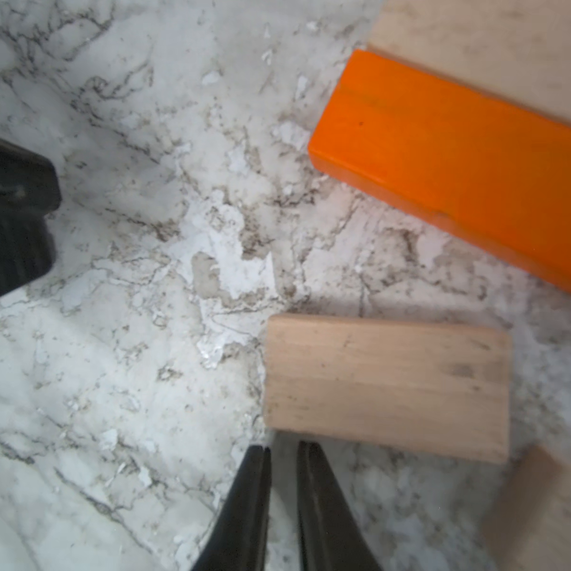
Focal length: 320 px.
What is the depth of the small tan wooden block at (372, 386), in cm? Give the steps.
Real size ≈ 5.6 cm
Endpoints: (266, 380), (508, 395)
Size in the image = √((508 - 266)² + (395 - 380)²) = 242 px
Distance = focal length × real size / size in the image = 320 × 5.6 / 242 = 7.4 cm
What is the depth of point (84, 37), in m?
0.121
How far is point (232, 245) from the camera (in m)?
0.105
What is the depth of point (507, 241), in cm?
7.6
